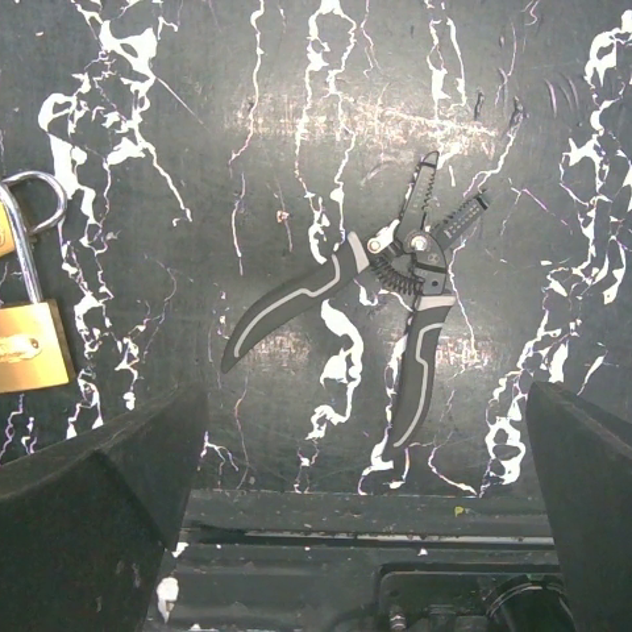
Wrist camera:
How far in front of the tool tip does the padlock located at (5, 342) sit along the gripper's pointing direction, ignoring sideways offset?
about 0.100m
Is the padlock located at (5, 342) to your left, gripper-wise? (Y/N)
Y
